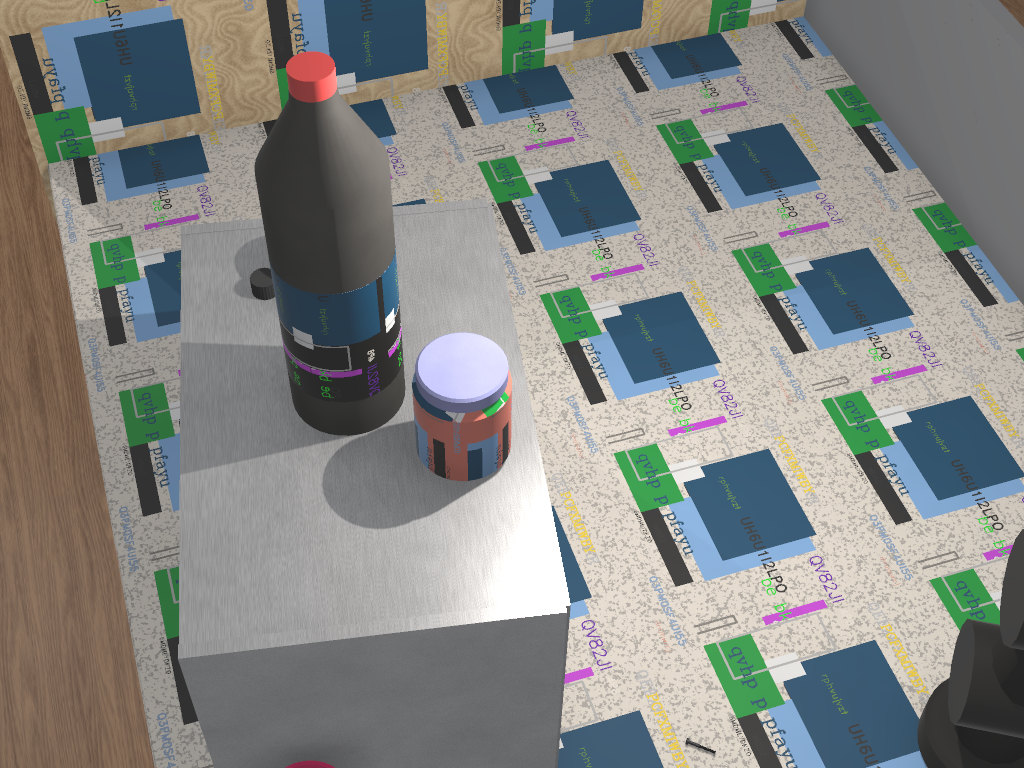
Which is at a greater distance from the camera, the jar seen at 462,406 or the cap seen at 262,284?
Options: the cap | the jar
the cap
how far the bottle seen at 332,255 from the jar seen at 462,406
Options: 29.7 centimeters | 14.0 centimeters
14.0 centimeters
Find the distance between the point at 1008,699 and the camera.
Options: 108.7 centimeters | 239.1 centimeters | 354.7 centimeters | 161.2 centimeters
108.7 centimeters
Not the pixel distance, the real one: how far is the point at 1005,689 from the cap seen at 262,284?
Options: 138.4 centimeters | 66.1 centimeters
66.1 centimeters
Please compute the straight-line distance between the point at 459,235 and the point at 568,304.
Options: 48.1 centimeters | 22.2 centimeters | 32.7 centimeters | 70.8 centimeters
32.7 centimeters
